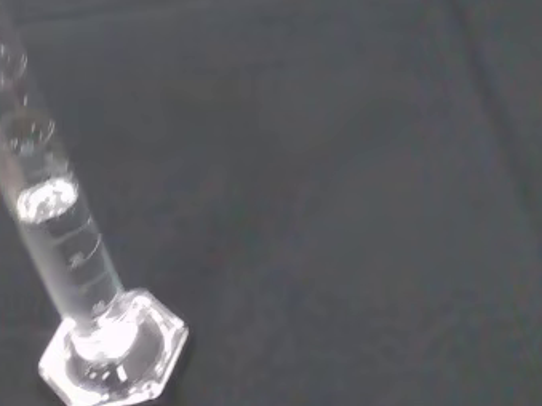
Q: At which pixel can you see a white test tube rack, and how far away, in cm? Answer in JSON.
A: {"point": null, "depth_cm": null}
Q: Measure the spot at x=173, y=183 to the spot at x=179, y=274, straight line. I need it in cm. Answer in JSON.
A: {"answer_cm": 6.1}
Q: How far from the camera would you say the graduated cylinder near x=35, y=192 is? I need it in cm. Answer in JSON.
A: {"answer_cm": 32.8}
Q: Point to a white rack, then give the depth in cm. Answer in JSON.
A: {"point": null, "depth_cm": null}
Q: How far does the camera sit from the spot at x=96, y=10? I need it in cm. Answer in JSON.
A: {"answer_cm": 60.6}
